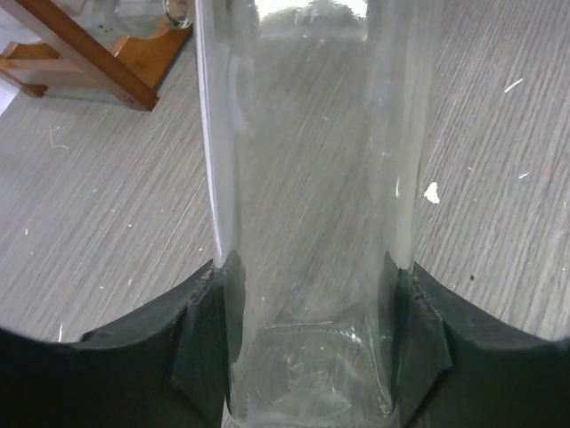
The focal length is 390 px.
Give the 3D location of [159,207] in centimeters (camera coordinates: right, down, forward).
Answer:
(-8.1, -0.4, 26.0)

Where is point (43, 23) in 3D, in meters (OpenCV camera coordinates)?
(-0.149, -0.118, 0.252)

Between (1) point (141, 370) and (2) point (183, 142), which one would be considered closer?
(1) point (141, 370)

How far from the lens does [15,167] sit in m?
0.40

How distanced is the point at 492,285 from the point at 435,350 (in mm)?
80

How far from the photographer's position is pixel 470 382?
0.192 feet

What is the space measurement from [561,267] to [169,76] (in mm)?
308

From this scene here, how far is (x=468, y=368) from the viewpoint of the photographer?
5.9 centimetres

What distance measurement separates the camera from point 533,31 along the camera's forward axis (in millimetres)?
178

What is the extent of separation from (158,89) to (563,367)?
338 mm

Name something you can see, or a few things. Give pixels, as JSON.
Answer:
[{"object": "bottle", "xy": [312, 160]}]

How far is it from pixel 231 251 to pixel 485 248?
0.13 metres

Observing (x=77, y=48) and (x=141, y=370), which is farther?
(x=77, y=48)

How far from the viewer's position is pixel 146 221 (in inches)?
10.26

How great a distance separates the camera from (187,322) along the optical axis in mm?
86

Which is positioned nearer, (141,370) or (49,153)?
(141,370)

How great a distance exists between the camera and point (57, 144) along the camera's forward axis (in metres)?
0.37

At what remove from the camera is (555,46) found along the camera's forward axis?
0.17m
